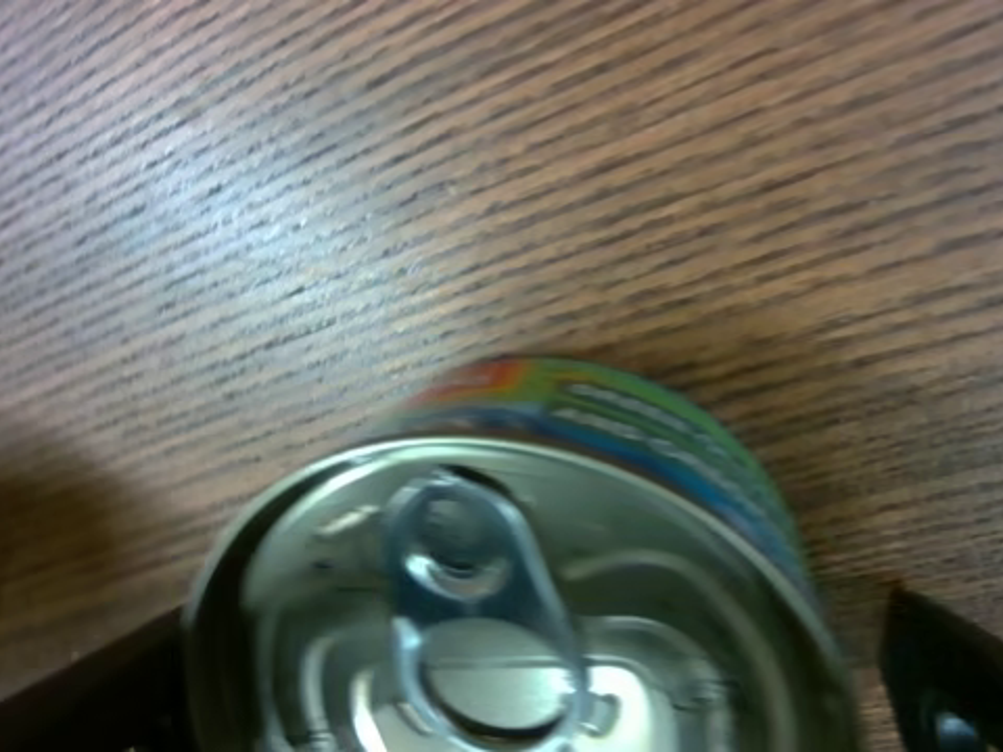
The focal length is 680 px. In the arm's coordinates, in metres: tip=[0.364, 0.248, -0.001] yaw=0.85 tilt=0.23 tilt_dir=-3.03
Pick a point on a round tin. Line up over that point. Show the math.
Round tin: at (515, 583)
Spot straight below the gripper: (564, 622)
Gap right in the image ≈ -0.002 m
Gap up in the image ≈ 0.019 m
Image right, in the arm's axes = (cos(yaw), sin(yaw)) = (cos(0.85), sin(0.85)) = (0.660, 0.751)
Image up, in the arm's axes = (-sin(yaw), cos(yaw)) = (-0.751, 0.660)
Move = gap right · image right + gap up · image up = -0.002 · (0.660, 0.751) + 0.019 · (-0.751, 0.660) = (-0.016, 0.011) m
Goal = tip + move = (0.364, 0.248) + (-0.016, 0.011) = (0.348, 0.259) m
Length of the move = √((-0.016)² + 0.011²) = 0.019 m
Already lined up (within 0.02 m)? 0.019 < 0.02, so yes
